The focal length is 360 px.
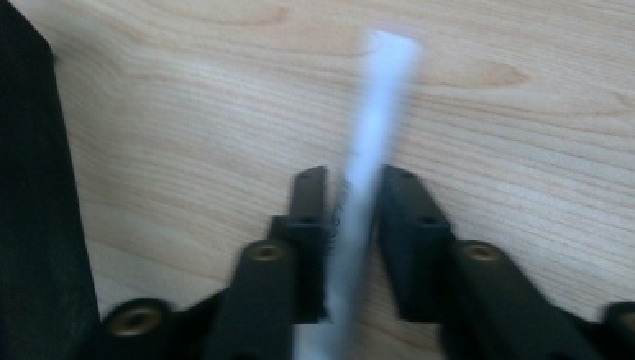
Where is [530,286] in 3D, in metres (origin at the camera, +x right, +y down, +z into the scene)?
(0.037, 0.018, 0.061)

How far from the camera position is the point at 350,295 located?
0.293 ft

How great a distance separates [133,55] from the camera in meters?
0.145

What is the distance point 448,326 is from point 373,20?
113 mm

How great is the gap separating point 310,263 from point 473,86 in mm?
90

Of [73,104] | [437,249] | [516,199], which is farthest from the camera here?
[73,104]

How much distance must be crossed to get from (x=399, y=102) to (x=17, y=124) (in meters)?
0.113

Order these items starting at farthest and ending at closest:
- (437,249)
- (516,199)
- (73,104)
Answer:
(73,104) → (516,199) → (437,249)

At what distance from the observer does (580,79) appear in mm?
122

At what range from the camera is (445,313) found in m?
0.074

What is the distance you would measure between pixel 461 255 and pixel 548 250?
0.179 ft

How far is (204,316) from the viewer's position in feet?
0.216

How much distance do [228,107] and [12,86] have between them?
0.202ft

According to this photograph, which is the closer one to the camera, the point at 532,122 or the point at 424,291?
the point at 424,291

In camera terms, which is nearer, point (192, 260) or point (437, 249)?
point (437, 249)

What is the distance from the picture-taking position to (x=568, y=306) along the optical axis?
0.100 meters

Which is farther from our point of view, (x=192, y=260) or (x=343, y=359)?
(x=192, y=260)

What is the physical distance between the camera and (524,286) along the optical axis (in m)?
0.061

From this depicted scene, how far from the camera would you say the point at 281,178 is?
0.121 metres

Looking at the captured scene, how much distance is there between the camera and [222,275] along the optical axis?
0.112 meters

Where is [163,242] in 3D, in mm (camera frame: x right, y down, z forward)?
(-51, 21, 118)

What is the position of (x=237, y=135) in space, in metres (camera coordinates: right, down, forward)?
(-0.029, -0.016, 0.128)

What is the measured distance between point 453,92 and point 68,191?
5.45 inches
